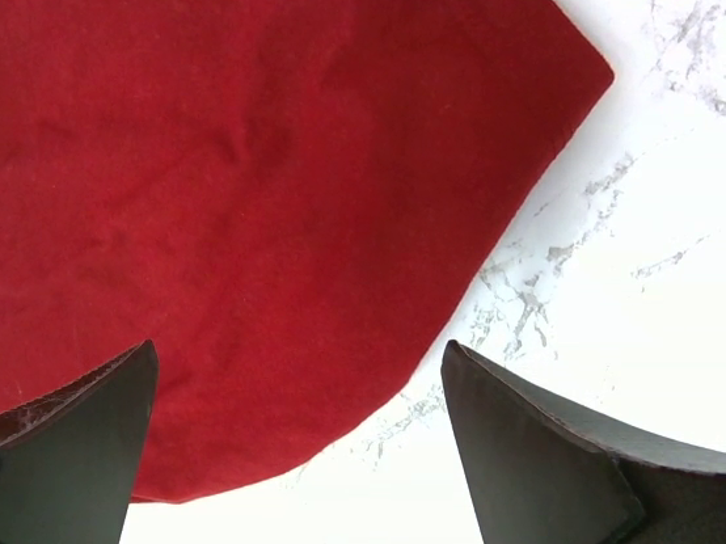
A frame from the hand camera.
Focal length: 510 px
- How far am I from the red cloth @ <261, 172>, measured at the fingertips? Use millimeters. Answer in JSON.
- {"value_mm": 84}
